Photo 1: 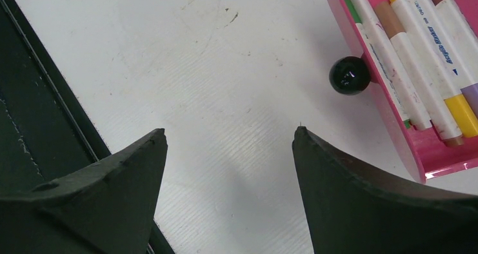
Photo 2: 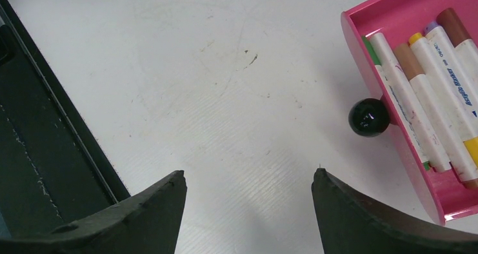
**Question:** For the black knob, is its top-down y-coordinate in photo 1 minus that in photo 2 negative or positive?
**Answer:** negative

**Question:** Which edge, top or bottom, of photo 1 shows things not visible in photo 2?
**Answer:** bottom

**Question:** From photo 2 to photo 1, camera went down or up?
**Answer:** down

